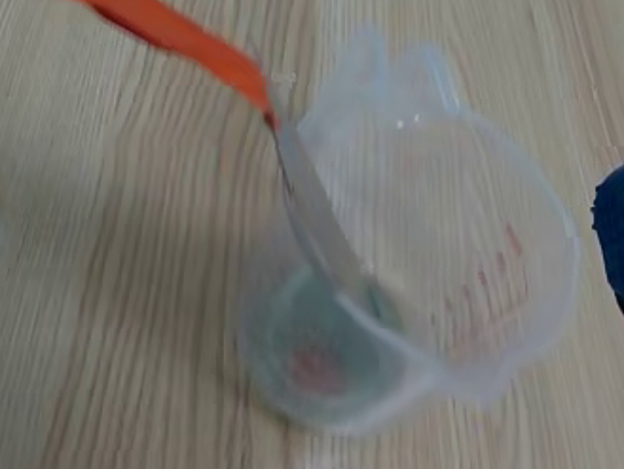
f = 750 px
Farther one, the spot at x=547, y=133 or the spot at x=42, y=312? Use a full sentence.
Between the spot at x=42, y=312 and the spot at x=547, y=133, the one that lies farther from the camera is the spot at x=547, y=133.
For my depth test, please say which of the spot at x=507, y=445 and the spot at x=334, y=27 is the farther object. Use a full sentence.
Seen from the camera, of the spot at x=507, y=445 and the spot at x=334, y=27 the further one is the spot at x=334, y=27.
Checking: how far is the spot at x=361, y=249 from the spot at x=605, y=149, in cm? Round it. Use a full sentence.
Measured point to point, the spot at x=361, y=249 and the spot at x=605, y=149 are 17 cm apart.
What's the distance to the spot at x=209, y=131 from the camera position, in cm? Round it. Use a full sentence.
Measured from the camera, the spot at x=209, y=131 is 30 cm away.
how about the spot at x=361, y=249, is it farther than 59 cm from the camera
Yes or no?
No
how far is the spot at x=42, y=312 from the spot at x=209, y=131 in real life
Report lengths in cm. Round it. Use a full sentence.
The distance separating the spot at x=209, y=131 and the spot at x=42, y=312 is roughly 10 cm.
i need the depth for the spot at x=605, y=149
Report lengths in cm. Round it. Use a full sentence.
From the lens, the spot at x=605, y=149 is about 39 cm away.
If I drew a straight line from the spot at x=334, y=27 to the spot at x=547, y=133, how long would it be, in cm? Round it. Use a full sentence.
Between the spot at x=334, y=27 and the spot at x=547, y=133, the distance is 12 cm.
